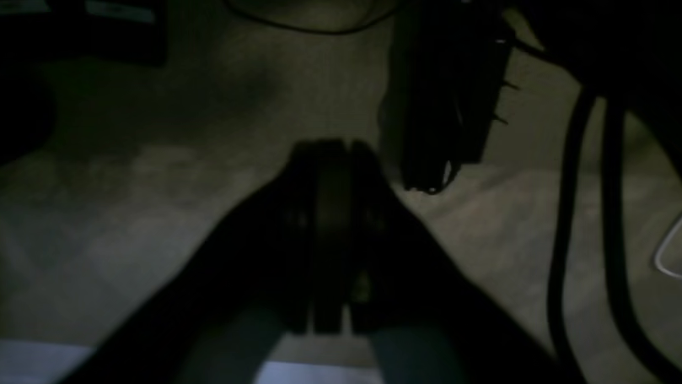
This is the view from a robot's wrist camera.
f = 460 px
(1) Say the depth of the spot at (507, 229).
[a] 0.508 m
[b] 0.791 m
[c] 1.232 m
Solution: [b]
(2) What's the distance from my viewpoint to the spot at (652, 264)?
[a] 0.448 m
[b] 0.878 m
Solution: [b]
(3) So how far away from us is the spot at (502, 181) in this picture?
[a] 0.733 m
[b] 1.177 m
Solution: [a]
